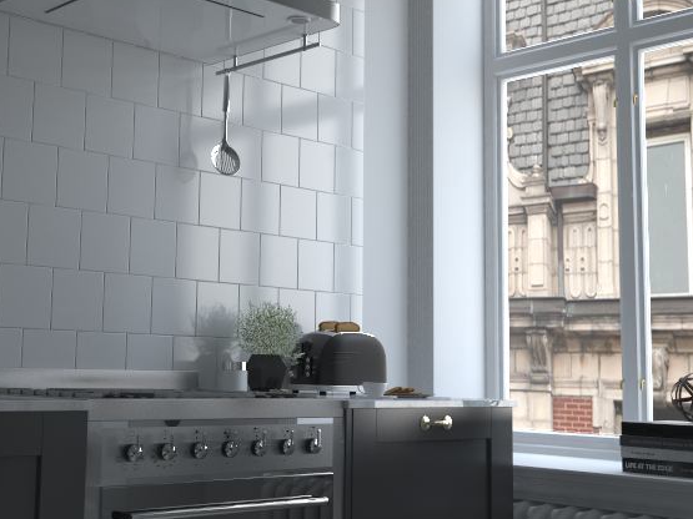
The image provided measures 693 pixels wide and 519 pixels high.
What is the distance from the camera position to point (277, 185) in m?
3.56

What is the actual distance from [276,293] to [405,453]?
763mm

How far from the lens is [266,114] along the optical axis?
11.6ft

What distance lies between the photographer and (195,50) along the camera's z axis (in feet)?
10.6

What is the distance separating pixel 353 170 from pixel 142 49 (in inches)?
36.9

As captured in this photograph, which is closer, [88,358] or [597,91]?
[88,358]

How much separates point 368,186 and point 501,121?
0.65 metres

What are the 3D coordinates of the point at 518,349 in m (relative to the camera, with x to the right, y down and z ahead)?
(0.62, 0.33, 4.10)

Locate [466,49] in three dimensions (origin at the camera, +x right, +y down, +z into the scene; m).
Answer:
(0.45, -0.79, 4.19)

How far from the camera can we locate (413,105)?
4056mm

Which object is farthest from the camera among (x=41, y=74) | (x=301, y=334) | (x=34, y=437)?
(x=301, y=334)

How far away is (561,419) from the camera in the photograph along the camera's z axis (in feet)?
13.0

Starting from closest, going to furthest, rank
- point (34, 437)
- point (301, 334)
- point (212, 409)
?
1. point (34, 437)
2. point (212, 409)
3. point (301, 334)

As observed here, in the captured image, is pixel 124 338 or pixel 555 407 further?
pixel 555 407

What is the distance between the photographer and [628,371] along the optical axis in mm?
3759

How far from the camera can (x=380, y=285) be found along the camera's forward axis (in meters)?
3.89

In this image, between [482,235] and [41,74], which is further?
[482,235]

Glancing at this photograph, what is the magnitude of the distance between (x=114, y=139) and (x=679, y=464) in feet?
5.98

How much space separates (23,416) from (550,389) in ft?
7.52

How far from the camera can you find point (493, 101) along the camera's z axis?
166 inches

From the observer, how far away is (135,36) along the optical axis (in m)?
3.07

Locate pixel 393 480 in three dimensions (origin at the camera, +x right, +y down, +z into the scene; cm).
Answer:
(12, 58, 296)

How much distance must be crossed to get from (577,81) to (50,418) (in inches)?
98.2
